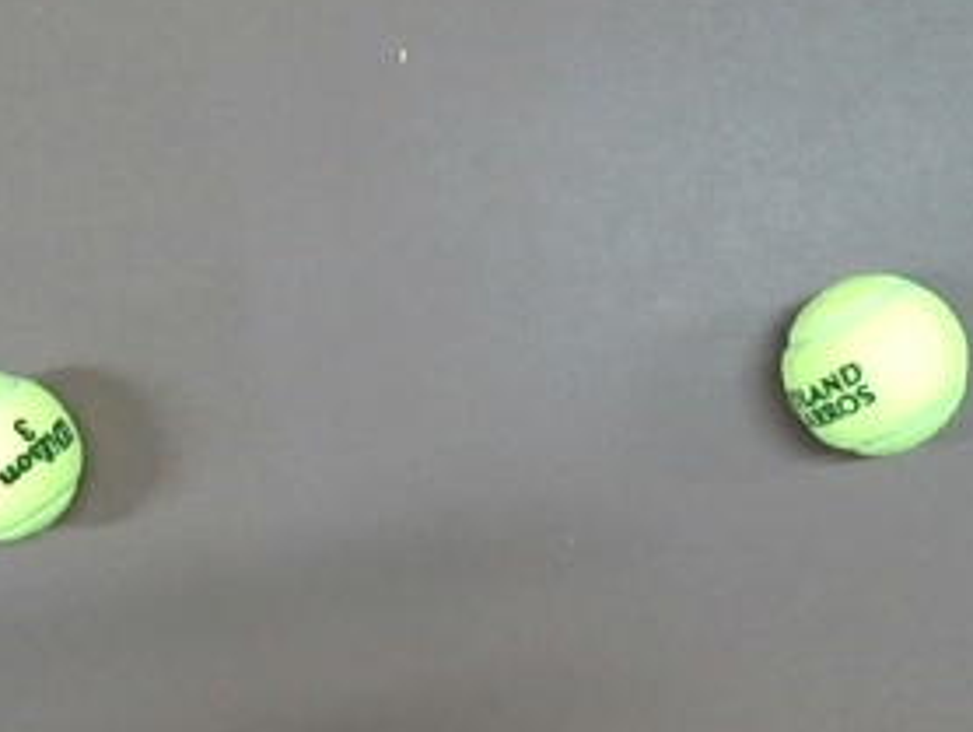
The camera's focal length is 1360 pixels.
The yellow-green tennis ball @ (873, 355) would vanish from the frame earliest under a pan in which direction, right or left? Left
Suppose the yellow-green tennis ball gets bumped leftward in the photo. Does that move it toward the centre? Yes
